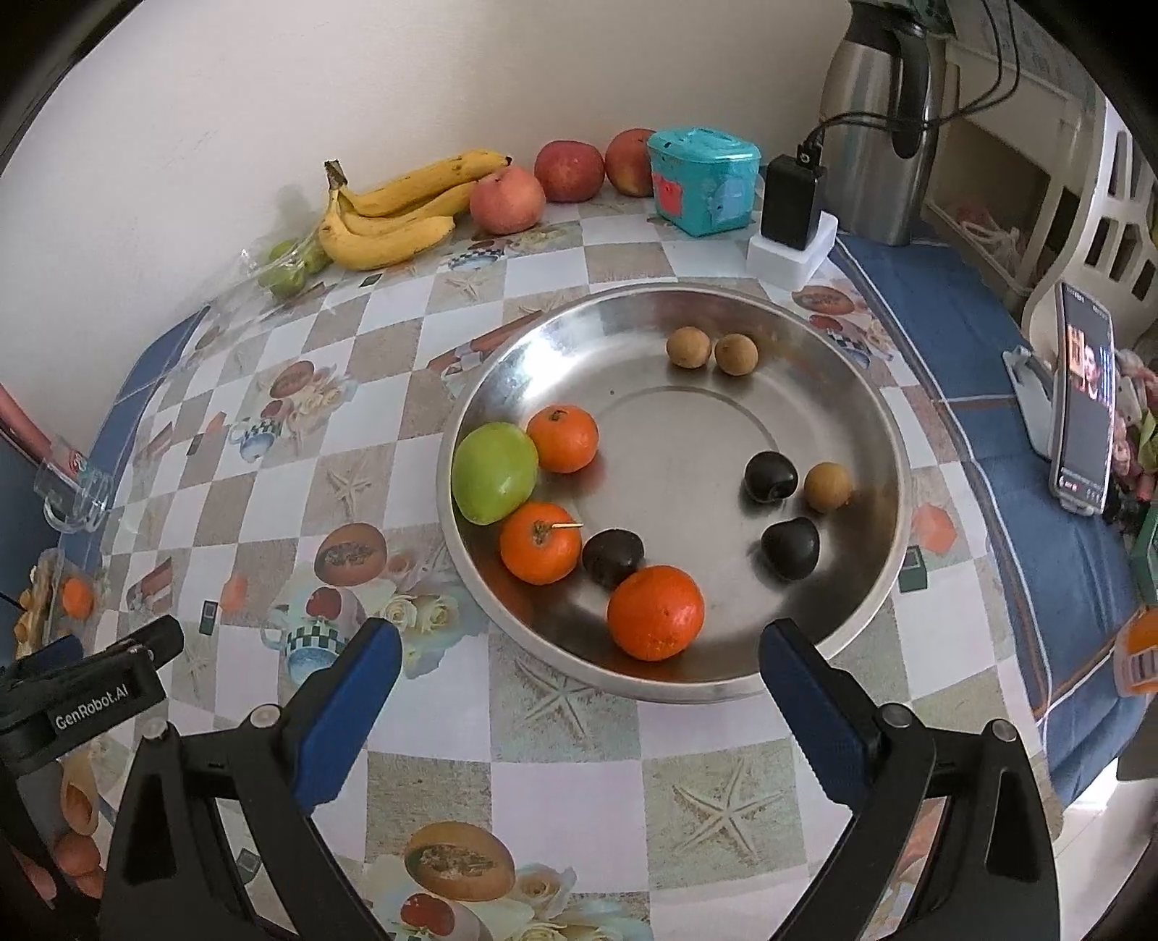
With y measured upward from the image's bottom edge, is the y of the green fruit at pixel (x=494, y=473) greater than the y of the black charger?
no
If you slide a sheet of paper down over the printed photo from its top edge, which of the green fruit at pixel (x=494, y=473) or the black charger gets hidden first?
the black charger
From the camera's view, which side of the green fruit at pixel (x=494, y=473) faces away from the black charger, left or right, so a sideways reach there won't hit the black charger?
left
